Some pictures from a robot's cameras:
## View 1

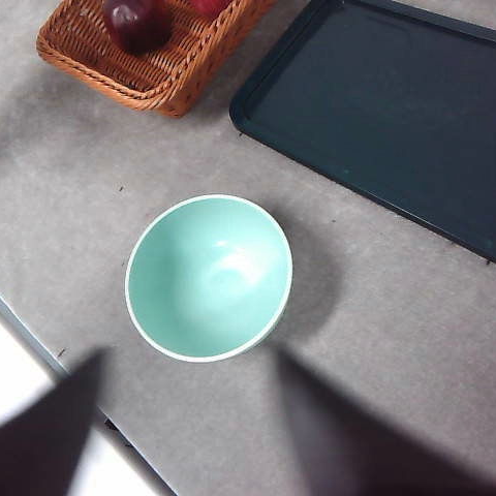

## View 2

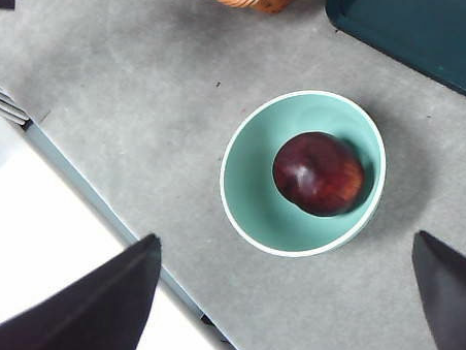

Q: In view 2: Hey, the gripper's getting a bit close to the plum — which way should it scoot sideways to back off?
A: left
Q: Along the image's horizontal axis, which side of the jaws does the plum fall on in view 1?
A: left
